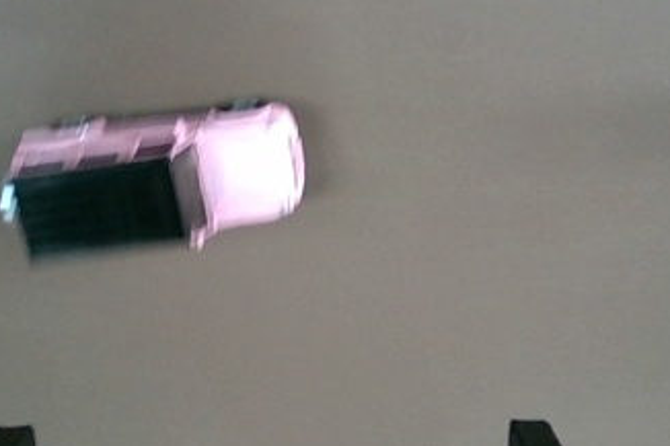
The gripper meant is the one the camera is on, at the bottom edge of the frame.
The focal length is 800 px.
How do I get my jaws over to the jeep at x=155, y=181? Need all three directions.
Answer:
6.3 centimeters to the left / 2.9 centimeters up / 17.5 centimeters forward.
